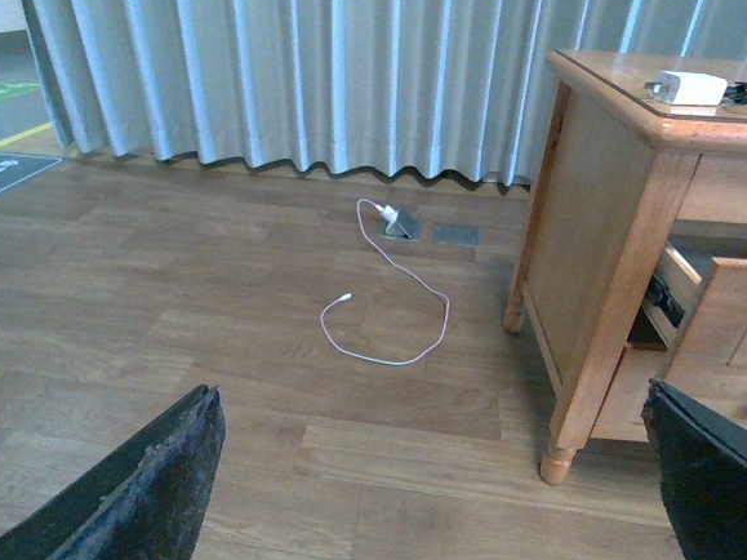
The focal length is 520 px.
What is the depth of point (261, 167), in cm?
176.8
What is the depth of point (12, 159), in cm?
175.0
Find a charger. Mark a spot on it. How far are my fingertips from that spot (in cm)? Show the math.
Where the fingertips would meet: pixel (420, 410), depth ≈ 10.2 cm
Charger: pixel (684, 87), depth ≈ 44.6 cm
Forward = object depth - fingertip depth = 44.6 - 10.2 = 34.4 cm
Right of the fingertips ≈ 26.1 cm
Down from the fingertips ≈ -21.0 cm
Distance = sqrt(forward^2 + right^2 + down^2) = sqrt(34.4^2 + 26.1^2 + (-21.0)^2) = 48.0 cm
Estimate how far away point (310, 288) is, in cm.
115.3
